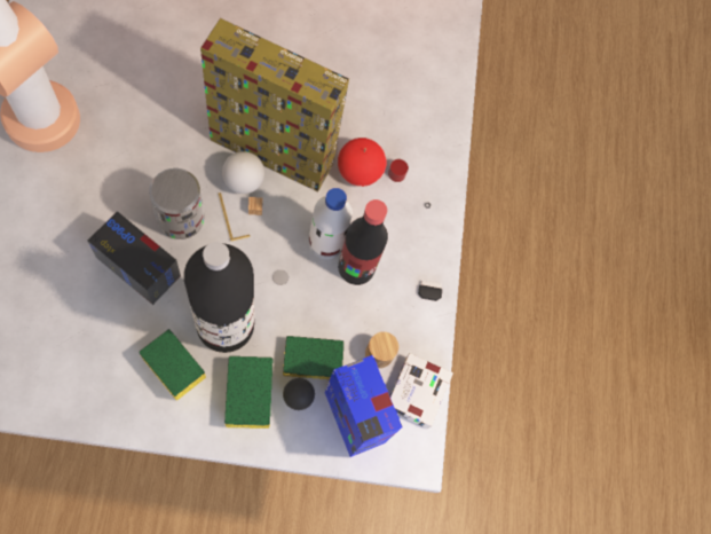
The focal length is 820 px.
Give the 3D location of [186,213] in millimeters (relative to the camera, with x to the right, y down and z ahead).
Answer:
(-248, -78, 1204)

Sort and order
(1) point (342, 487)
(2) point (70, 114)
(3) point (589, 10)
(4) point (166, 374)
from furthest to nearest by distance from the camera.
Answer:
(3) point (589, 10) > (1) point (342, 487) > (2) point (70, 114) > (4) point (166, 374)

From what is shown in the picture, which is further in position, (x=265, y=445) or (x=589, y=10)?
(x=589, y=10)

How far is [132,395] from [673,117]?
180.2 centimetres

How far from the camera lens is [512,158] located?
2253 mm

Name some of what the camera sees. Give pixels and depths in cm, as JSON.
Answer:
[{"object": "bottle", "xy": [330, 224], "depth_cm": 118.6}, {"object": "sponge", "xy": [249, 392], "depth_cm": 119.0}, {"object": "box", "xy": [362, 406], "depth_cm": 107.5}]

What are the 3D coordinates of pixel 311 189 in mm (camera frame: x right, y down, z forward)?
(-71, -127, 1348)

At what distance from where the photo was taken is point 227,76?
1145 mm

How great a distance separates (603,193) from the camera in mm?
2250

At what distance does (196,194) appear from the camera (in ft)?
3.950

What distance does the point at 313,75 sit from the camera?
1.116 metres

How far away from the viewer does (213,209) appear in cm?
131.7

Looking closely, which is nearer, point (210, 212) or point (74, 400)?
point (74, 400)

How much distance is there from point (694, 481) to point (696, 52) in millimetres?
1255

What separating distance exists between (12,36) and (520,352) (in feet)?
4.611

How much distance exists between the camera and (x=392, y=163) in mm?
1351

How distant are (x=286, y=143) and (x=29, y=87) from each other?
0.379 m

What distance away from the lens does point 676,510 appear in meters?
1.980
